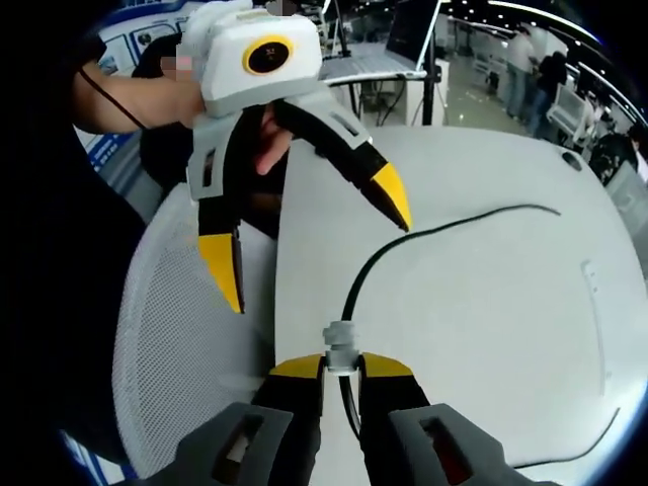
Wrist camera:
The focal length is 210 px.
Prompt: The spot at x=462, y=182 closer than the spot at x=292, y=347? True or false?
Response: false

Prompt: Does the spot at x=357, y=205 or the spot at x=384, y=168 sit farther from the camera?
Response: spot at x=357, y=205

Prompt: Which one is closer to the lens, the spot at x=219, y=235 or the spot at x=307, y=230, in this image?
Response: spot at x=219, y=235

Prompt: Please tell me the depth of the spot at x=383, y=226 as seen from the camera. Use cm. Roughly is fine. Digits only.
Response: 31

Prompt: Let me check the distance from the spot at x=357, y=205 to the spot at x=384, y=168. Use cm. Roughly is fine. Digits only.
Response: 20

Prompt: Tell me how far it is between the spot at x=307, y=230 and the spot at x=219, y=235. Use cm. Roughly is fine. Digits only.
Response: 22

